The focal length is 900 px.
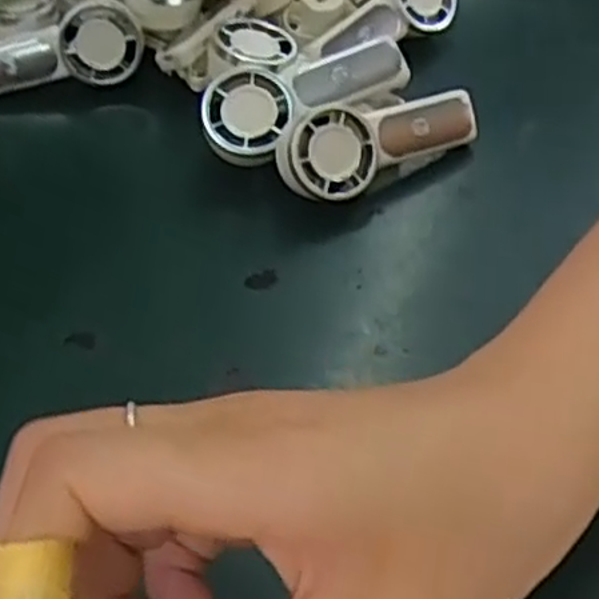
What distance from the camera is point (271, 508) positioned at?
171 mm

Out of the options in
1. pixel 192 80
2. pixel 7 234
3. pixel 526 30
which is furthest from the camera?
pixel 526 30

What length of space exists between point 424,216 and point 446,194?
0.74 inches

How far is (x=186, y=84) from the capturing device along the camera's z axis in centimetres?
42.5

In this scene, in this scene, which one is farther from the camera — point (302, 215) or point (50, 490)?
point (302, 215)

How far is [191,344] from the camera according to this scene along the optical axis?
0.33 metres

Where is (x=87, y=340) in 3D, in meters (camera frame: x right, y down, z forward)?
(-0.079, 0.015, 0.336)

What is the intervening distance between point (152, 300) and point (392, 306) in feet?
0.31

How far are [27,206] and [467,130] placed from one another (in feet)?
0.65

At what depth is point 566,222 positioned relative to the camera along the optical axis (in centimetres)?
40.1

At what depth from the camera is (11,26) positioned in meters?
0.41

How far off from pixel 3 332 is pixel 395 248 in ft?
0.52

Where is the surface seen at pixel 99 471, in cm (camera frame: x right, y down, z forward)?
(-3.7, 3.2, 17.0)

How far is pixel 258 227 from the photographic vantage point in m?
0.38

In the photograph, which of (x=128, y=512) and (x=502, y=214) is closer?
(x=128, y=512)

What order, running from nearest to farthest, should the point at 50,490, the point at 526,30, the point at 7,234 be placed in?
1. the point at 50,490
2. the point at 7,234
3. the point at 526,30

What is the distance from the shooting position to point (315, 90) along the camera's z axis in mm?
382

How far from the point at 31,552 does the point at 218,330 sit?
174 mm

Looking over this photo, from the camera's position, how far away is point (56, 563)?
0.17 metres

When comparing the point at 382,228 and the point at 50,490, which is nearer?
the point at 50,490

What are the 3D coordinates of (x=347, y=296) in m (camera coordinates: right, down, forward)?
(0.019, -0.001, 0.348)

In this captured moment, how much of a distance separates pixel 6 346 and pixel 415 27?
24.8cm

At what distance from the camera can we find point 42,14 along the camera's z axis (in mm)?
423
